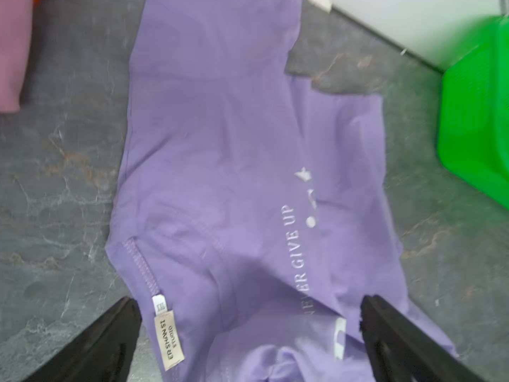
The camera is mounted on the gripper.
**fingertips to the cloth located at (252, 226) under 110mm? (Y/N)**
N.

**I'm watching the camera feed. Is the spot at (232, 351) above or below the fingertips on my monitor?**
Below.

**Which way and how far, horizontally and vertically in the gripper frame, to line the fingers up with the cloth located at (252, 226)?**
Right: 4mm / down: 83mm.

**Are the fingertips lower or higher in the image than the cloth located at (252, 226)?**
Lower.

